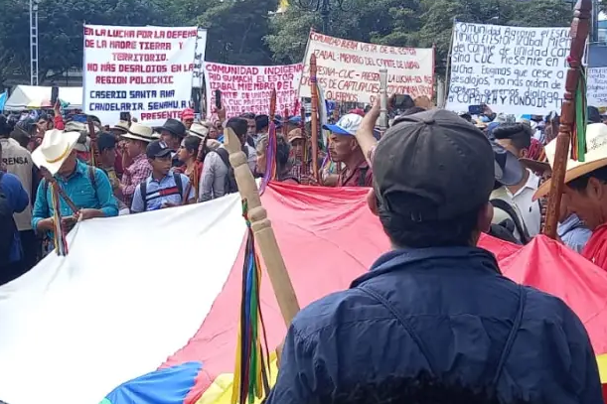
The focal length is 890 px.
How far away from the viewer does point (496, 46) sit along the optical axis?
11.1 metres

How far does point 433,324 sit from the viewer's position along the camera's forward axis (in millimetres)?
1552

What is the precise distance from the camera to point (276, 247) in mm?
2468

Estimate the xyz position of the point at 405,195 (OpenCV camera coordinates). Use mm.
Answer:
(188, -14, 1664)

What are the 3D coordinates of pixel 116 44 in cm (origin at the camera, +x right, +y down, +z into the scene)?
(-226, -191, 1054)

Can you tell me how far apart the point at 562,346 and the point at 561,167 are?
1428mm

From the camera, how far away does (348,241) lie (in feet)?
15.7

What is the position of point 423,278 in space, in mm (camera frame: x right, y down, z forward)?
(213, 136, 1616)

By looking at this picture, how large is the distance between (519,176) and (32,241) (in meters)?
4.29

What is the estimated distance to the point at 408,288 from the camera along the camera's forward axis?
5.26 ft

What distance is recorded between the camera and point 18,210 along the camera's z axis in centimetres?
661

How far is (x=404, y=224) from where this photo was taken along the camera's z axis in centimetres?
168

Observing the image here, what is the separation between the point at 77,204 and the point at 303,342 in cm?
539

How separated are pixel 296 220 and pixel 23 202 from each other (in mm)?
2495

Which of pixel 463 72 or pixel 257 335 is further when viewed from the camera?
pixel 463 72

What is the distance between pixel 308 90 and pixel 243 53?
121 ft

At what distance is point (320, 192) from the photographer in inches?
218

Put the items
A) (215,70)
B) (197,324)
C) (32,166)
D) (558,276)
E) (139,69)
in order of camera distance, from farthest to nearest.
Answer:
(215,70) → (139,69) → (32,166) → (197,324) → (558,276)

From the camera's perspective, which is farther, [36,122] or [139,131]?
[36,122]

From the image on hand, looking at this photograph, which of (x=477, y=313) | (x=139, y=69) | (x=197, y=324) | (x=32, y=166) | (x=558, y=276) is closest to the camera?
(x=477, y=313)

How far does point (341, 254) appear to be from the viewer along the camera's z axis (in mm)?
4748

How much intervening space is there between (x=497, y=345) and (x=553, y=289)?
1528mm

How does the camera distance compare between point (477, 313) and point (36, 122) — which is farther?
point (36, 122)
